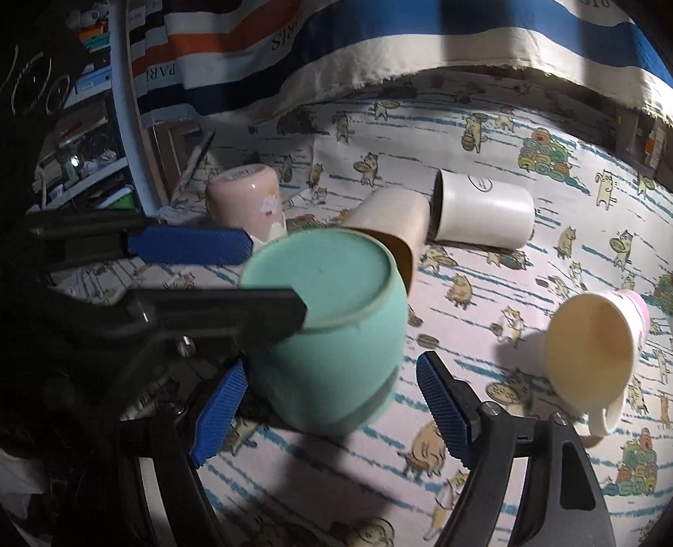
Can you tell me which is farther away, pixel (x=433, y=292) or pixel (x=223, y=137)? Pixel (x=223, y=137).
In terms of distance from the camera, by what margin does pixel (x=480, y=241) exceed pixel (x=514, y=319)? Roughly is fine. About 7 cm.
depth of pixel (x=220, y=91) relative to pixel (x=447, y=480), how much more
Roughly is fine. About 26 cm.
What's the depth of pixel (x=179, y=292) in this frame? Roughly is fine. About 6 cm.
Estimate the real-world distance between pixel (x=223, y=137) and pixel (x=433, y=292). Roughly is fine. About 52 cm.
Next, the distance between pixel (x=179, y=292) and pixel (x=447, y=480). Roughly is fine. About 15 cm.
